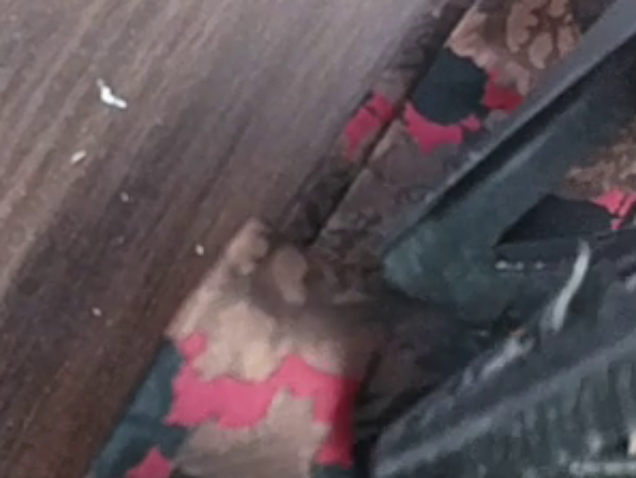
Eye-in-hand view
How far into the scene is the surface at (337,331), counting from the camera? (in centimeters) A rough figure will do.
8 cm

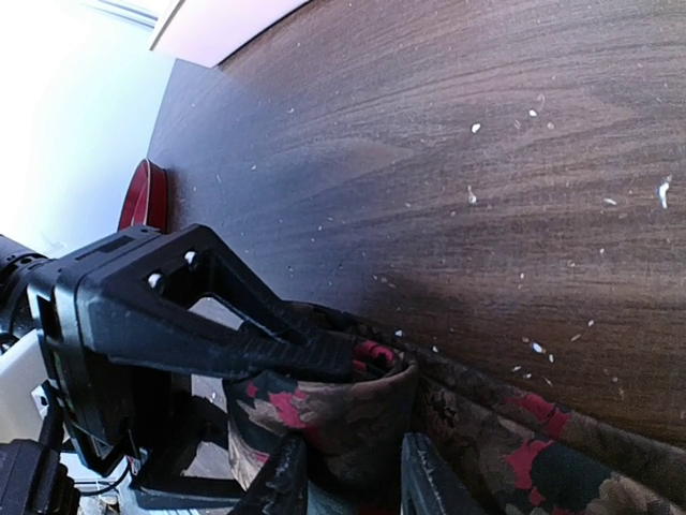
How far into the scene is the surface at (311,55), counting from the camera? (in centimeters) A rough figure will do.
21 cm

